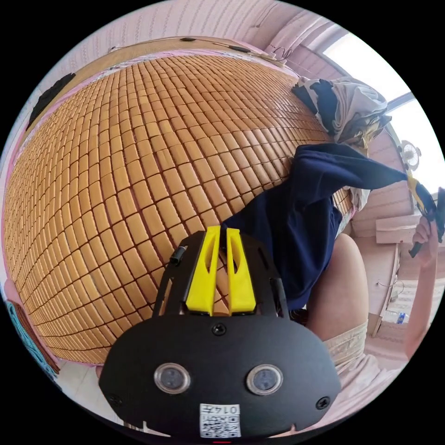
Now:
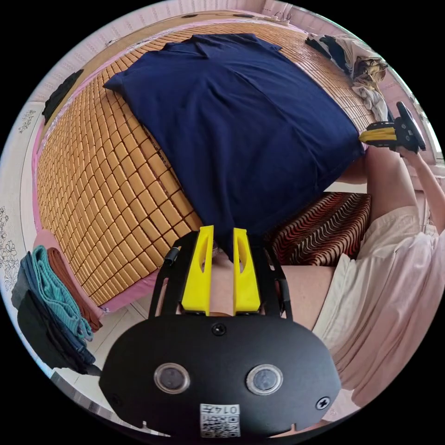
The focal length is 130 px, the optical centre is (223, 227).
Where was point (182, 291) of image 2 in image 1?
on the gripper
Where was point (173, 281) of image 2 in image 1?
on the gripper
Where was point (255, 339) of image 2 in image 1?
on the gripper
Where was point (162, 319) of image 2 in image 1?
on the gripper
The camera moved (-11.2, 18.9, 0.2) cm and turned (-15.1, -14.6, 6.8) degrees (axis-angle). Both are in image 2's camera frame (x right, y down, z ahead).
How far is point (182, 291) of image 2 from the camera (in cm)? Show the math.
In image 1: it moves with the camera, so can't triangulate
Depth by eye: about 6.5 cm
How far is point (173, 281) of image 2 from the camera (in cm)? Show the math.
In image 1: it moves with the camera, so can't triangulate
Depth by eye: about 7.1 cm
